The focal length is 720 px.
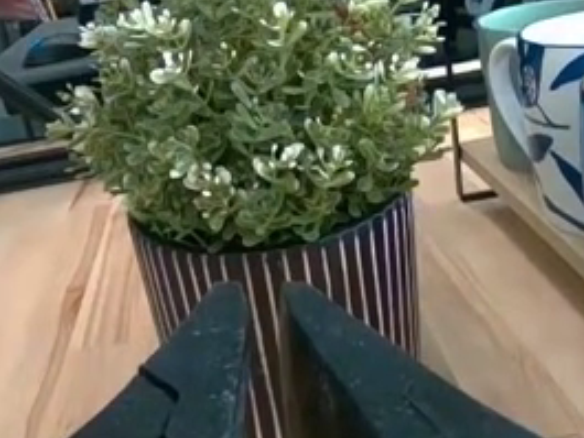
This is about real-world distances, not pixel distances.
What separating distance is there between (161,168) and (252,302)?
0.066m

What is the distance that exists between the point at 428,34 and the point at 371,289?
0.353 ft

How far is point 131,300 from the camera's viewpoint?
1.632 feet

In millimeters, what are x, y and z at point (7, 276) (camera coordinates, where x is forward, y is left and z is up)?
(558, 230, -47)

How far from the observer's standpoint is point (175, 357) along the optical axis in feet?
0.250

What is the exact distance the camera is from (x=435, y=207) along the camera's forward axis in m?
0.567

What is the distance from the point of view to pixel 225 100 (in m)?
0.255

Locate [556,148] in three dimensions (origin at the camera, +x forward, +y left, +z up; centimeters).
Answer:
(38.1, -13.3, 3.6)

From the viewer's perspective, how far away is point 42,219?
0.664 m

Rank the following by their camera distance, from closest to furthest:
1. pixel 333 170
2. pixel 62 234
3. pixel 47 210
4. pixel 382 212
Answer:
pixel 333 170, pixel 382 212, pixel 62 234, pixel 47 210

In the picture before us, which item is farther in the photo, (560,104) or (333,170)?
(560,104)

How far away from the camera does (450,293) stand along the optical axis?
1.487 feet

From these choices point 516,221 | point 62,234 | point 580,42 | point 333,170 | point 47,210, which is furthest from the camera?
point 47,210

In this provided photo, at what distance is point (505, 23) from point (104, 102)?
315 millimetres

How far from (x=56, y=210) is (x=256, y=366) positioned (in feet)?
1.435

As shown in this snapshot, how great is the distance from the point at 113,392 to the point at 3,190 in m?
0.435

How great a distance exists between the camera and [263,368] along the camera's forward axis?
305 mm

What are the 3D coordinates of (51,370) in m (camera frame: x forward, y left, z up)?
(0.429, 0.148, -0.094)

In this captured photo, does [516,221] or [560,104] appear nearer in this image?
[560,104]

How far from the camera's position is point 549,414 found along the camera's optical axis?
0.350 m

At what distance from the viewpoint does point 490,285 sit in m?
0.458
